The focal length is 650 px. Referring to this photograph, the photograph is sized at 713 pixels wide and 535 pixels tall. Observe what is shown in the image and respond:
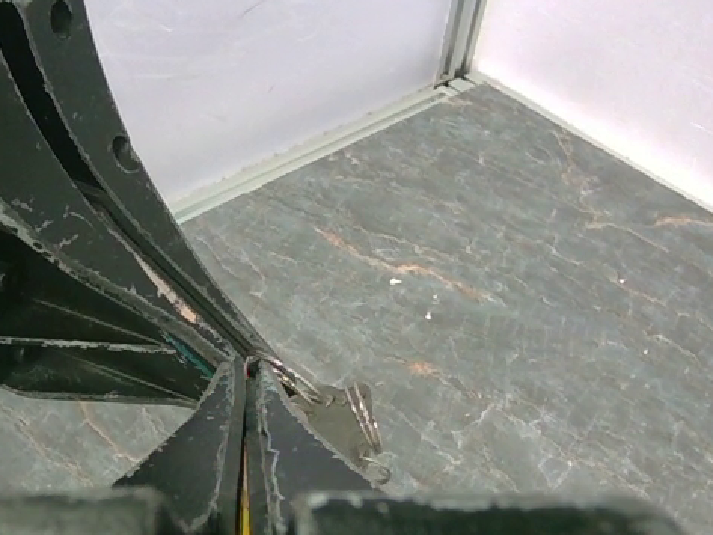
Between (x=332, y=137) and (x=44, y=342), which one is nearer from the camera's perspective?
(x=44, y=342)

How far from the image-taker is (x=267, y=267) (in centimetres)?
60.4

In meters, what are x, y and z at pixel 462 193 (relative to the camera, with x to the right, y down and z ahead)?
(0.105, -0.075, 0.702)

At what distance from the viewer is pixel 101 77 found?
14.1 cm

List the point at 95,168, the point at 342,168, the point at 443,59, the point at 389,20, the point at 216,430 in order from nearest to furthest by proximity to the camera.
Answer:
the point at 216,430
the point at 95,168
the point at 342,168
the point at 389,20
the point at 443,59

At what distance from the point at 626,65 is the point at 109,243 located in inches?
28.50

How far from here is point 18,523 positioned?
0.097 ft

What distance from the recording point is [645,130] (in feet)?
2.499

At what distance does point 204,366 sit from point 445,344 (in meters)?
0.420

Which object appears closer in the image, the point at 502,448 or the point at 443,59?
the point at 502,448

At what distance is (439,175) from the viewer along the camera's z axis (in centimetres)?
71.8

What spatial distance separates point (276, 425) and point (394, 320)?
0.478 meters

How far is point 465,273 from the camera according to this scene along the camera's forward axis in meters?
0.623

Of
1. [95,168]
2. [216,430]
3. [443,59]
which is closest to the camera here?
[216,430]

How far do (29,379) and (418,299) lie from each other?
454 mm

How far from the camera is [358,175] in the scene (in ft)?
2.321

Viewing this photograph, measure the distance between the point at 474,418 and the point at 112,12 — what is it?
1.481ft

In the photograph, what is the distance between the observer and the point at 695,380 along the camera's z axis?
562mm

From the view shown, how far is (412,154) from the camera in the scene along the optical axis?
742 mm

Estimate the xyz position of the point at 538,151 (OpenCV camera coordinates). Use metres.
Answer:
(0.195, -0.126, 0.761)

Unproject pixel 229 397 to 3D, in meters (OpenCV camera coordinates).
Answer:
(-0.023, 0.023, 0.114)

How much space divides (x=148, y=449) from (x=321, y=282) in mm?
219

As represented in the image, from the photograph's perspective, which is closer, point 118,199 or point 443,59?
point 118,199
